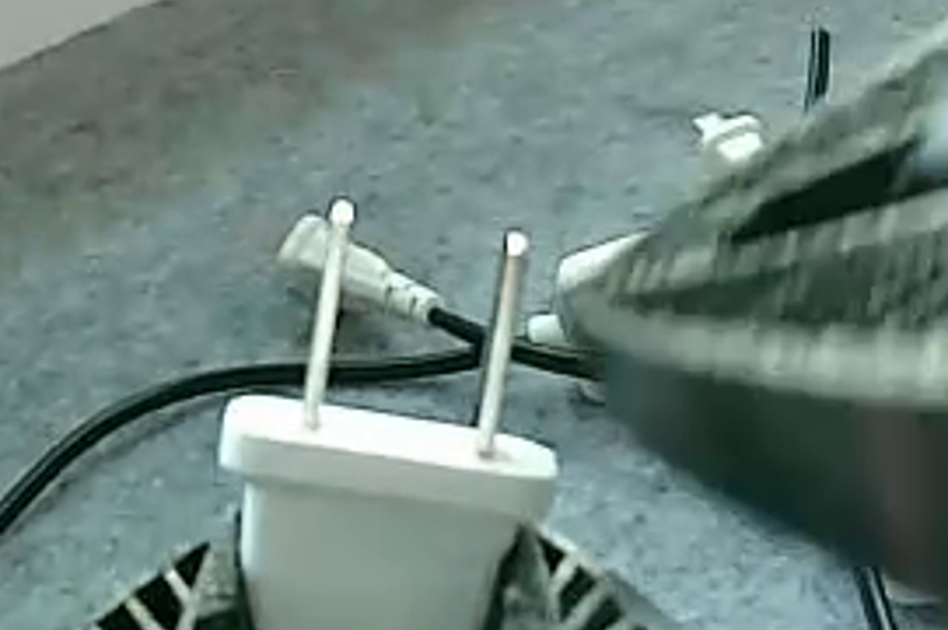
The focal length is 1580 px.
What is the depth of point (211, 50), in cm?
50.7
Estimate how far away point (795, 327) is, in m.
0.10
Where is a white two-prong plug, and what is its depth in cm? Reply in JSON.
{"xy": [386, 519], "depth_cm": 12.3}
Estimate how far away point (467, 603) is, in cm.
12.5
